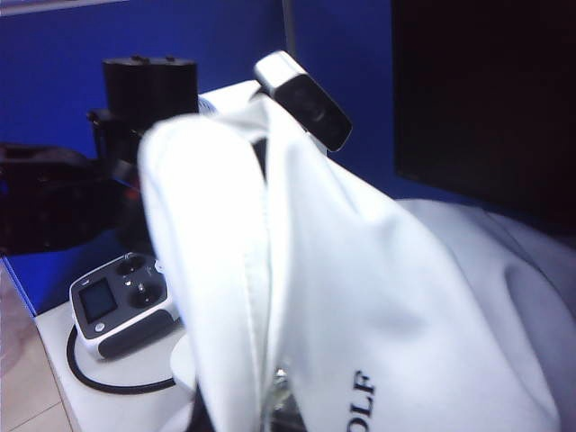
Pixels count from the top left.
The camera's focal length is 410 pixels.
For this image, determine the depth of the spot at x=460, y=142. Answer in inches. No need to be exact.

Roughly 18 inches.

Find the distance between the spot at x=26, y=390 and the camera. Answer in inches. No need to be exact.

56 inches from the camera.

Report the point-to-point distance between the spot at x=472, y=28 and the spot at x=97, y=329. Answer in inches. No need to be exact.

They're about 23 inches apart.

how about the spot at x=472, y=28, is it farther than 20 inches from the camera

No.

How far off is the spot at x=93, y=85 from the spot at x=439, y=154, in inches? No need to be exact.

I'd say 20 inches.

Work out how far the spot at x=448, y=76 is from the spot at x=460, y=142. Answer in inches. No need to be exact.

About 3 inches, straight-line.

